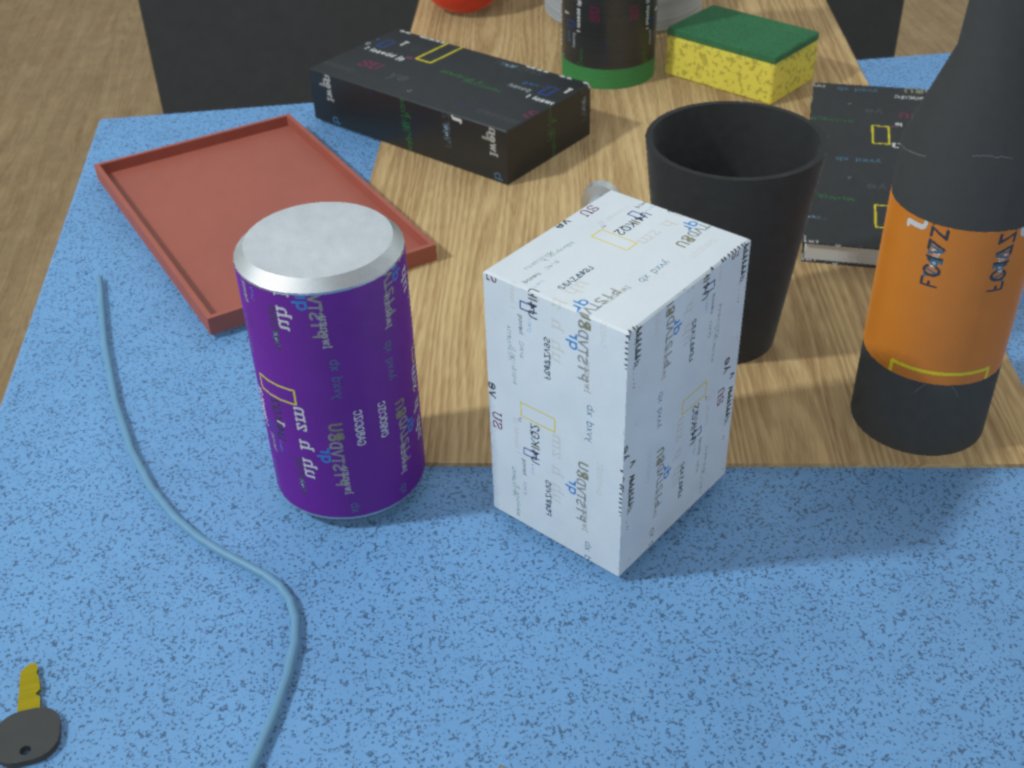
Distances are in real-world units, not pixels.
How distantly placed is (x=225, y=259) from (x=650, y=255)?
12.53 inches

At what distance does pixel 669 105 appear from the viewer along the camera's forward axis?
0.832m

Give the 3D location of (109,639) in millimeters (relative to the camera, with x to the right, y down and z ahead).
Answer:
(-157, 100, 459)

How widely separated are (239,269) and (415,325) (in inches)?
7.28

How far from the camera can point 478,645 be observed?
0.452 meters

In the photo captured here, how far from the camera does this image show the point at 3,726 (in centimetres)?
42.4

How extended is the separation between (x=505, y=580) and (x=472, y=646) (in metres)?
0.036

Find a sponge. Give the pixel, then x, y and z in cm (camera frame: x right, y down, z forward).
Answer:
(741, 53), at (16.0, -23.0, 82.1)

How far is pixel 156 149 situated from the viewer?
0.774 m

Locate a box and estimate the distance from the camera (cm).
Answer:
(452, 104), 75.3 cm

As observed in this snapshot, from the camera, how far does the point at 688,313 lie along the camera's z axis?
43.2cm

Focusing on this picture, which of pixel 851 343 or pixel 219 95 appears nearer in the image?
pixel 851 343

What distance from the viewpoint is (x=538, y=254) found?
0.444 m

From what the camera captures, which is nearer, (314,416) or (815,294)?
(314,416)

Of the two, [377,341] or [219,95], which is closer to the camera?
[377,341]

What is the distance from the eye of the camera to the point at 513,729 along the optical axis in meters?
0.421

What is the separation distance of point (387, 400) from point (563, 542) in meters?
0.094

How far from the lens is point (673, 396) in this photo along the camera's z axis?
17.69 inches

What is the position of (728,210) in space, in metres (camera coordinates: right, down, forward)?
(0.096, -0.077, 0.522)
